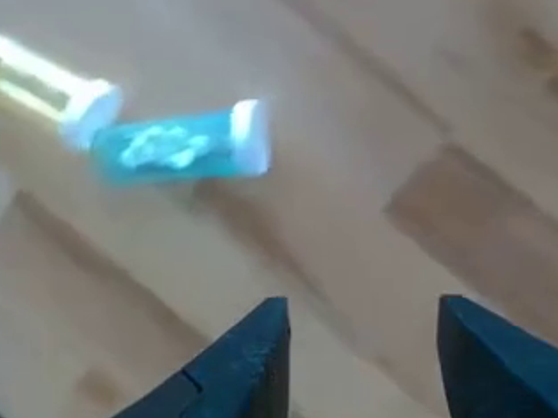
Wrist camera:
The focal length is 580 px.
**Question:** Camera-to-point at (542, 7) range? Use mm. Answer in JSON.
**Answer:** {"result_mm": 204}

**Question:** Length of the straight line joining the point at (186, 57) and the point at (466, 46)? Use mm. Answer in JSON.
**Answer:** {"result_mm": 107}

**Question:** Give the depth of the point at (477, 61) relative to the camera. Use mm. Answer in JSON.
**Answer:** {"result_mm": 211}

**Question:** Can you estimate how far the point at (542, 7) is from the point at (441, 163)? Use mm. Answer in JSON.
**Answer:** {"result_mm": 67}

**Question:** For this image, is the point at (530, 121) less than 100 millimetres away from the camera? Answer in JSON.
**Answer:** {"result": false}

